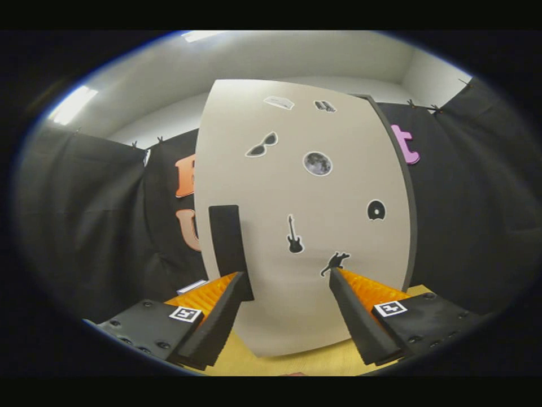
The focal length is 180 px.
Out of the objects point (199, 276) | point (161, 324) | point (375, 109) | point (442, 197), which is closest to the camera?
point (161, 324)

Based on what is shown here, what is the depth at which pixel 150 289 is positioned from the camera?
3.247 ft

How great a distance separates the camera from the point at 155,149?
4.022 feet

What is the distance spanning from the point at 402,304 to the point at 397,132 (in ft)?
3.39

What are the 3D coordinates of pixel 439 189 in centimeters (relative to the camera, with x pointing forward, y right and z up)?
(65.2, 85.9, 10.0)

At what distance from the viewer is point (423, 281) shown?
24.76 inches

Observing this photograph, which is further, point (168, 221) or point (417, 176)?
point (168, 221)

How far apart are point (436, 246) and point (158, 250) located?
5.654 ft

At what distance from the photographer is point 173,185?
111.0cm

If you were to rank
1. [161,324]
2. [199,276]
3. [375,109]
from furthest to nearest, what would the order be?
[199,276] → [375,109] → [161,324]

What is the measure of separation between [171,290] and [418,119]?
2.06m

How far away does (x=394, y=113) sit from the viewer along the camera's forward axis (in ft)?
2.49

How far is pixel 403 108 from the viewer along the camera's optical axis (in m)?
0.74

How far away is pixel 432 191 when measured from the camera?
669 millimetres

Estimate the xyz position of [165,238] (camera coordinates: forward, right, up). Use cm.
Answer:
(110.5, -73.3, -26.3)

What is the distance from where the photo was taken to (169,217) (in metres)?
1.10

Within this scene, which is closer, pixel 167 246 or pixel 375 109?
pixel 375 109

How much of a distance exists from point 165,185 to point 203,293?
125.1 centimetres

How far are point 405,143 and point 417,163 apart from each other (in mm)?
135

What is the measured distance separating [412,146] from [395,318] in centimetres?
103.5

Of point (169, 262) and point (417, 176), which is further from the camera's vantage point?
point (169, 262)

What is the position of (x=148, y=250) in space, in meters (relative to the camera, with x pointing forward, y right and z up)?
(1.085, -0.893, -0.374)

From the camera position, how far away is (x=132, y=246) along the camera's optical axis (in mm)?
1023
